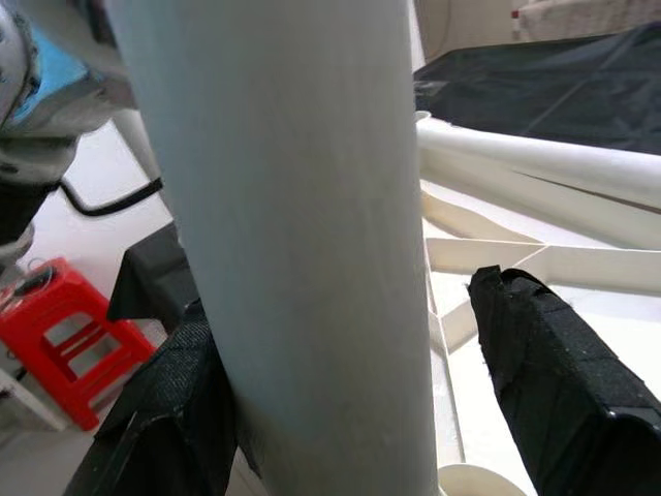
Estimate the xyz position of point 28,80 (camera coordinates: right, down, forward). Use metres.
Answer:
(-0.101, -0.054, 0.139)

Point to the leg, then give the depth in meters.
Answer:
(290, 257), 0.055 meters

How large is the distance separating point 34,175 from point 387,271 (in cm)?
19.0

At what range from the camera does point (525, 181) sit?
42.7 centimetres

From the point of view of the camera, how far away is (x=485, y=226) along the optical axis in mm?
408

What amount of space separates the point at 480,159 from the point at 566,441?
1.430 ft

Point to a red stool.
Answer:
(68, 336)

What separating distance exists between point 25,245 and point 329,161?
0.225 metres

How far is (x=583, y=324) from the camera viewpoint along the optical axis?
2.80 inches

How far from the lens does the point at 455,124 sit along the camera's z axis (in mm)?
702

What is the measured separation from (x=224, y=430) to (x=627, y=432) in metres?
0.062

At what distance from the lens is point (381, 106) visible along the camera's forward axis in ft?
0.181

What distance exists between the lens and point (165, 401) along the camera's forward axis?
2.38 inches

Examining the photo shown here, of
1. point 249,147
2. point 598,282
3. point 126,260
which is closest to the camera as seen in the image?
point 249,147

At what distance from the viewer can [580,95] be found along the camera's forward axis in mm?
637

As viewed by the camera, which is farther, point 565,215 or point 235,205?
point 565,215

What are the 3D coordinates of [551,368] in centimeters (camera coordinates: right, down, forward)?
(3.6, 2.1, 6.7)

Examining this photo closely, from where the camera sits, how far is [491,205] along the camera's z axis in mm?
446

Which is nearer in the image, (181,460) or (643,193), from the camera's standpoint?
(181,460)
